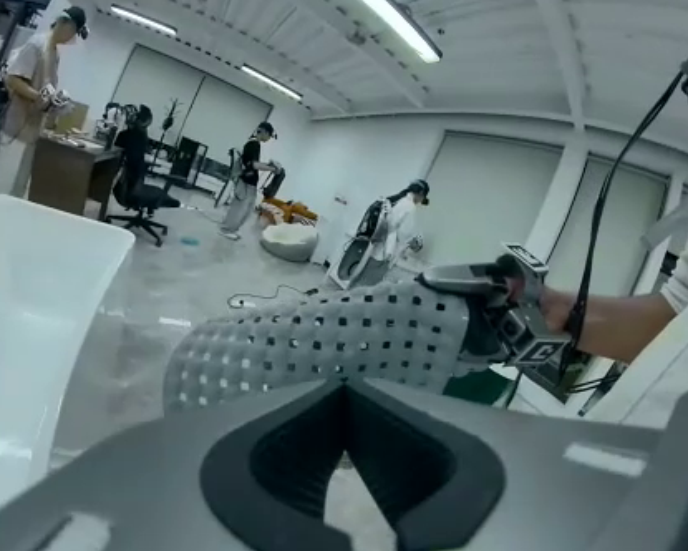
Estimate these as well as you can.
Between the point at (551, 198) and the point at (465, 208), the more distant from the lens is the point at (465, 208).
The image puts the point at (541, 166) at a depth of 6.6 ft.
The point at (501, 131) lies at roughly 7.5 ft from the camera.
